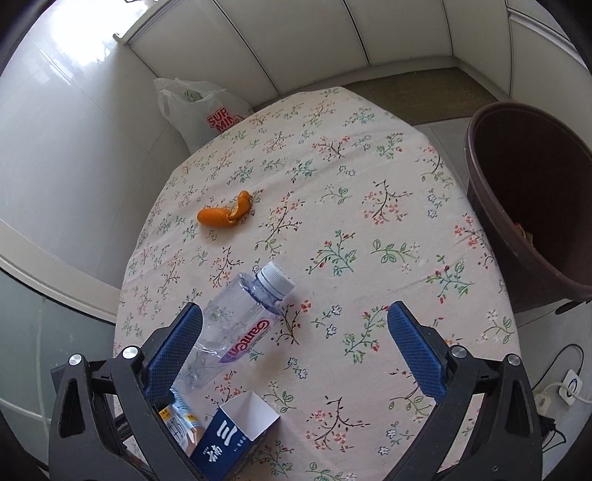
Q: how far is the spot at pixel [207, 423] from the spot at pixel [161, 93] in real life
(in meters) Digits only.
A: 0.953
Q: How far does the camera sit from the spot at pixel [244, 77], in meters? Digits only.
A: 0.738
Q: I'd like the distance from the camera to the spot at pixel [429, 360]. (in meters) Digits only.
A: 0.064
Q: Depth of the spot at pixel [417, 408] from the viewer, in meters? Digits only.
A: 0.125
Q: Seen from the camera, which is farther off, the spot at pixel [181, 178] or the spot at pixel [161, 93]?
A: spot at pixel [161, 93]
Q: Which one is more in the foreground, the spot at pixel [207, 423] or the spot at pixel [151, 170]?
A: spot at pixel [207, 423]
